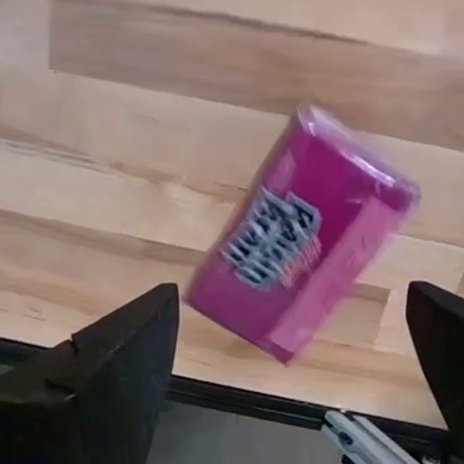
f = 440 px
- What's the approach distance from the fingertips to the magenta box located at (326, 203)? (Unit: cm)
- 2 cm
